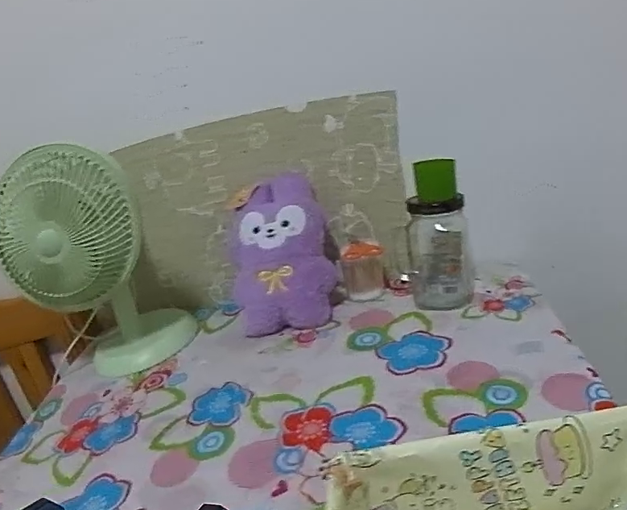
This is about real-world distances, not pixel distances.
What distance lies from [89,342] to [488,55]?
0.773 meters

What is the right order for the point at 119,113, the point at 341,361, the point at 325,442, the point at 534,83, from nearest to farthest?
1. the point at 325,442
2. the point at 341,361
3. the point at 534,83
4. the point at 119,113

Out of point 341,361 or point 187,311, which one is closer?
point 341,361

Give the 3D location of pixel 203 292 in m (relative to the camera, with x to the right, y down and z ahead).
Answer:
(-0.180, 0.054, 0.797)

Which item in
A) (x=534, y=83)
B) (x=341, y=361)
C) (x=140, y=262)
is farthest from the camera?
(x=140, y=262)

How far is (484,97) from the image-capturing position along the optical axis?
65.9 centimetres

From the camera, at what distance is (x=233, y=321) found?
0.718 m

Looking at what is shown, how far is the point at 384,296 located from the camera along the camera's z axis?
27.10 inches

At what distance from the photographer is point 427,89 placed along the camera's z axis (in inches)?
26.29

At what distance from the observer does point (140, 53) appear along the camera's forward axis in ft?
2.263

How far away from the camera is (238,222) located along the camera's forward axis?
68.6 centimetres

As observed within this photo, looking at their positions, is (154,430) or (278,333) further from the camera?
(278,333)

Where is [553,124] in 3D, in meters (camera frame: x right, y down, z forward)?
(0.335, -0.208, 0.656)

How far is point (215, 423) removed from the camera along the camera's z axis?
47.8 centimetres

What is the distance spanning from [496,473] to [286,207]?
0.493 meters

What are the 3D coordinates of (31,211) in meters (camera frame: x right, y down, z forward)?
(-0.340, -0.071, 0.529)

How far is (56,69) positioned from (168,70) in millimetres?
209

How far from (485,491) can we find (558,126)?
0.588 metres

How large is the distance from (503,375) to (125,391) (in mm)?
456

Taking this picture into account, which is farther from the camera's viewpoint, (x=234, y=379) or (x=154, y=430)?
(x=234, y=379)

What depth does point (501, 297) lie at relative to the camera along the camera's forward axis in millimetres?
614

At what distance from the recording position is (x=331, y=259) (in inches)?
28.24

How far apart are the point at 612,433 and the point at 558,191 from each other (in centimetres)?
53.7
